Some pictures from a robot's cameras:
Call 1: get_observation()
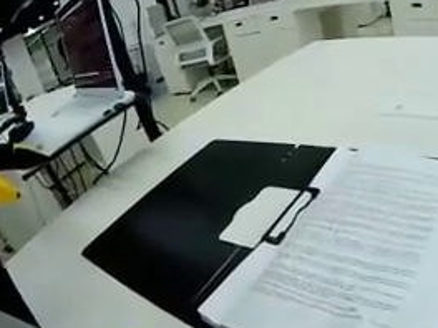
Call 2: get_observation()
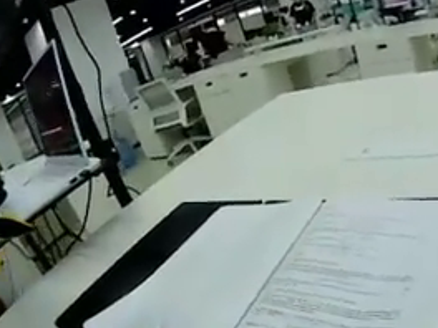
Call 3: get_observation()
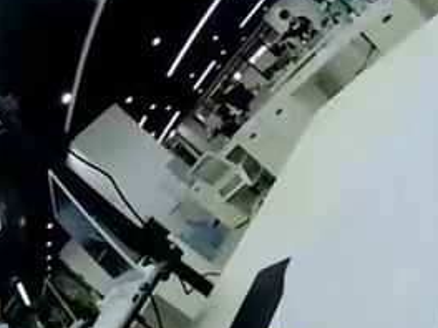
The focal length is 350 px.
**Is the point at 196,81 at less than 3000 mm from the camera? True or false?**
false

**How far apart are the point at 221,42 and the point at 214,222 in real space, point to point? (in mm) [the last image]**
3242 mm

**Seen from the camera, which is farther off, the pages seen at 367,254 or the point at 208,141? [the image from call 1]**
the point at 208,141

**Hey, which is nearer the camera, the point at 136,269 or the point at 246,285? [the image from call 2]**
the point at 246,285

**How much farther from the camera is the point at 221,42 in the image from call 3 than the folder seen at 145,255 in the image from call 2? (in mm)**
5344 mm

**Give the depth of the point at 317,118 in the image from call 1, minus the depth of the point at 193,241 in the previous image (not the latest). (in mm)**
107 mm

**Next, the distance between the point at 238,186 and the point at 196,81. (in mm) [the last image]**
3176 mm

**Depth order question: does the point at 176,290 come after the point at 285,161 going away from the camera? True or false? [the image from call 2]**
false

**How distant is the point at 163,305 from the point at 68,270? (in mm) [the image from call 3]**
4375 mm

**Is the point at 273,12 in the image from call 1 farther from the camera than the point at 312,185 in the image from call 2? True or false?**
true

